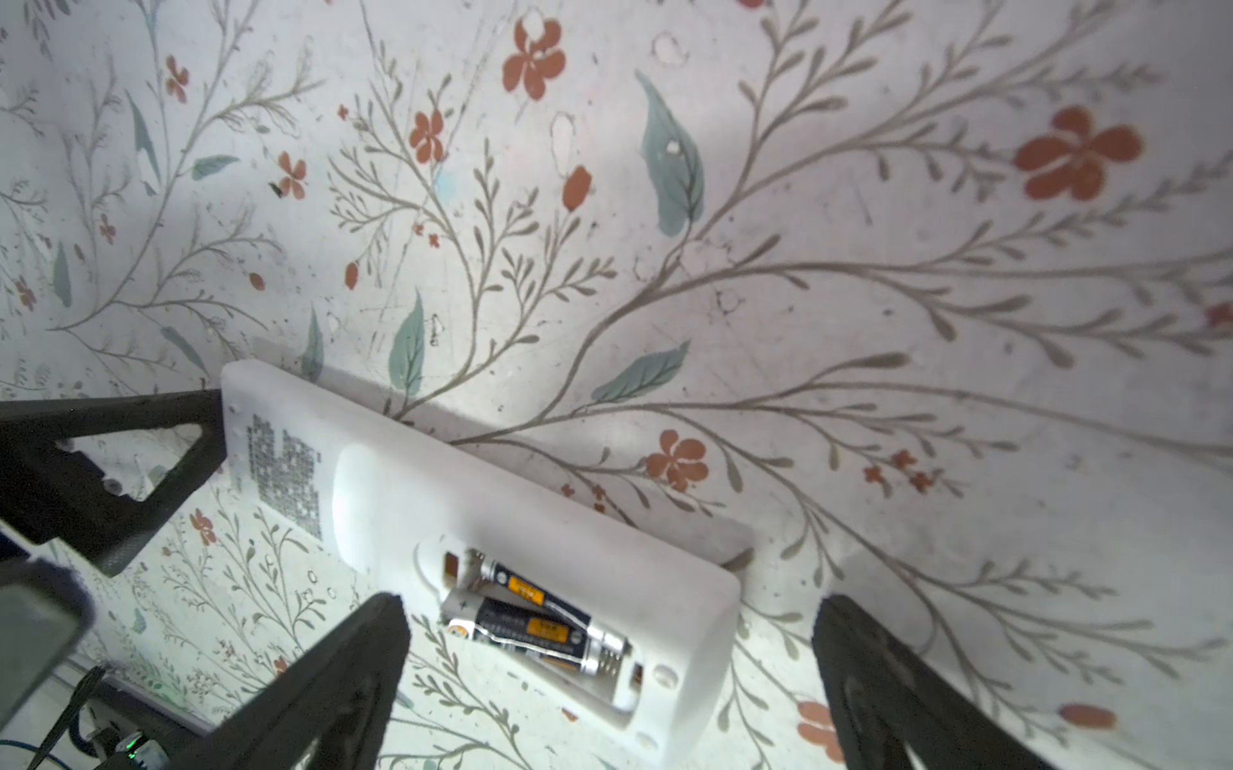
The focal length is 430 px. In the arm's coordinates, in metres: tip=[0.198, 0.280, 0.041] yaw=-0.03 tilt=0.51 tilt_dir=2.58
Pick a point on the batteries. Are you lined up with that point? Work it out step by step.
Batteries: at (533, 616)
Going straight down, the gripper lands at: (613, 613)
Offset right in the image ~ -0.023 m
Offset up in the image ~ -0.010 m
Image right, in the arm's axes = (cos(yaw), sin(yaw)) = (cos(-0.03), sin(-0.03)) = (1.000, -0.030)
Image up, in the arm's axes = (-sin(yaw), cos(yaw)) = (0.030, 1.000)
Move = offset right * image right + offset up * image up = -0.023 * (1.000, -0.030) + (-0.010) * (0.030, 1.000) = (-0.023, -0.009) m
Goal = tip + move = (0.198, 0.280) + (-0.023, -0.009) = (0.175, 0.271) m
Distance to move = sqrt((-0.023)**2 + (-0.009)**2) = 0.025 m
Lined up (within 0.02 m)? 0.025 >= 0.02, so no
